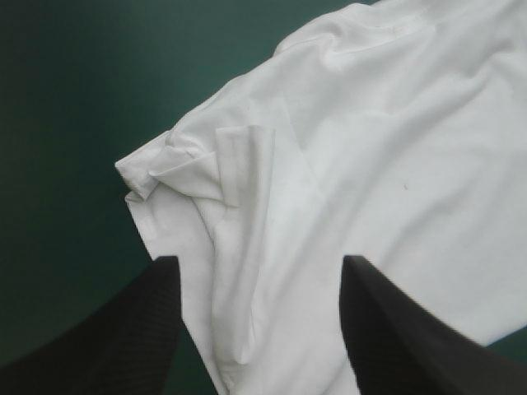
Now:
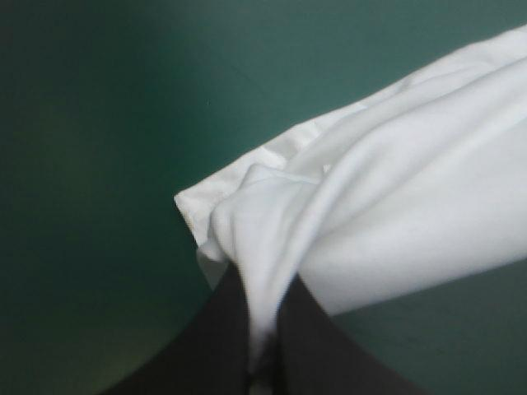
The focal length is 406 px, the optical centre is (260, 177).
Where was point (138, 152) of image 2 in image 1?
[80, 191]
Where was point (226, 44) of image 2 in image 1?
[152, 89]
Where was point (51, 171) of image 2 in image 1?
out of view
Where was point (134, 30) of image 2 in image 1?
[65, 76]
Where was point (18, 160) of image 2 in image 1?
out of view
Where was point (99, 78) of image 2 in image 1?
[35, 124]
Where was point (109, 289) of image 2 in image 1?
[66, 314]
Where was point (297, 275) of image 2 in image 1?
on the gripper
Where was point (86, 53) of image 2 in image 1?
[20, 99]
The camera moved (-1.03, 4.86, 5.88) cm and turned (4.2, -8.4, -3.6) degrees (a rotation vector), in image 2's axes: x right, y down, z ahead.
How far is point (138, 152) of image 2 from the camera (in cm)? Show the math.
Match in image 1: (80, 191)
Lens distortion: small
Without the rotation = (80, 191) rotated by (-4.2, 8.4, 3.6) degrees = (145, 210)
Disparity in y = 210 - 152 = 58 px
Pixels from centre = 210 - 177 = 33 px
Depth = (focal length × move down - pixels from centre × move ahead) / disparity = (406 × 4.86 - 33 × 5.88) / 58 = (1973.16 - 194.04) / 58 = 1779.12 / 58 = 30.7 cm
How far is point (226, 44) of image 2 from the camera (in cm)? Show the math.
Match in image 1: (152, 89)
Lens distortion: small
Without the rotation = (152, 89) rotated by (-4.2, 8.4, 3.6) degrees = (219, 117)
Disparity in y = 117 - 44 = 73 px
Pixels from centre = 117 - 177 = -60 px
Depth = (focal length × move down - pixels from centre × move ahead) / disparity = (406 × 4.86 - (-60) × 5.88) / 73 = (1973.16 - (-352.8)) / 73 = 2325.96 / 73 = 31.9 cm
